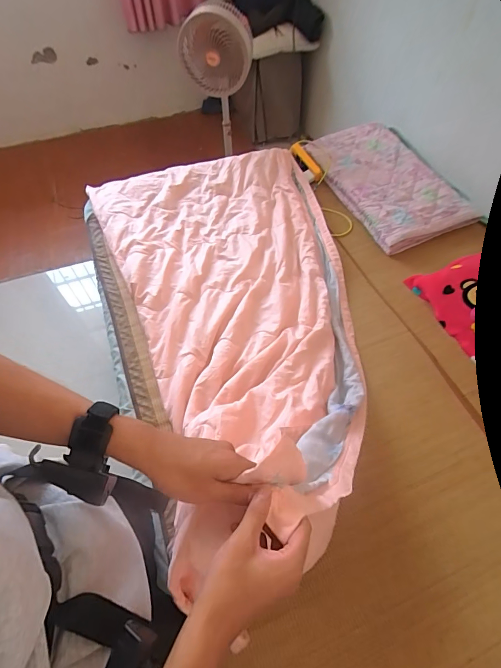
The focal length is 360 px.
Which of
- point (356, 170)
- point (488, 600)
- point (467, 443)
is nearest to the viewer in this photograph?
point (488, 600)

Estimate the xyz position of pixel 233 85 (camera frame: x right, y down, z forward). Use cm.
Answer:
(-7.1, -105.0, 153.5)

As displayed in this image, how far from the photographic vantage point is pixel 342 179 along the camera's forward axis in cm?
149.6

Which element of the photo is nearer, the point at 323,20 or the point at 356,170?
the point at 356,170

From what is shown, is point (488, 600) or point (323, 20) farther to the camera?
point (323, 20)

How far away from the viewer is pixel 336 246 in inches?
53.53

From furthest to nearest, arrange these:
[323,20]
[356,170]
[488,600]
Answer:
1. [323,20]
2. [356,170]
3. [488,600]

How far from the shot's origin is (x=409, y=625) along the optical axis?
0.77 m

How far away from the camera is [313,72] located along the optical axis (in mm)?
2110

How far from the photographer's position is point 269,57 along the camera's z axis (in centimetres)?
203.3

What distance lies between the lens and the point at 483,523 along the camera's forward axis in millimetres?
870

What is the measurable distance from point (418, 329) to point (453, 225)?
1.544ft

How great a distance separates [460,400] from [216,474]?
3.021ft

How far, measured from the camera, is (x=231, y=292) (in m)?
1.24

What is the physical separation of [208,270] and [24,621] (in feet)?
3.65

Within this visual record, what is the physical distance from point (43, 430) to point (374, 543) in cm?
81.8

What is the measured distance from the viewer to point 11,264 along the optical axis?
1986 millimetres

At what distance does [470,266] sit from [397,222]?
29.6 centimetres

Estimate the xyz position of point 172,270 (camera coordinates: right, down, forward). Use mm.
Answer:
(-273, -223, 1274)

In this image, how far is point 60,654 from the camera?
0.31 meters

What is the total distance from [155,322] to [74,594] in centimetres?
88.2

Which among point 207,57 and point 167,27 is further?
point 167,27

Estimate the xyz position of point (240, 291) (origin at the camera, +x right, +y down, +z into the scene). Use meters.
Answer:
(-0.033, -0.145, 1.239)
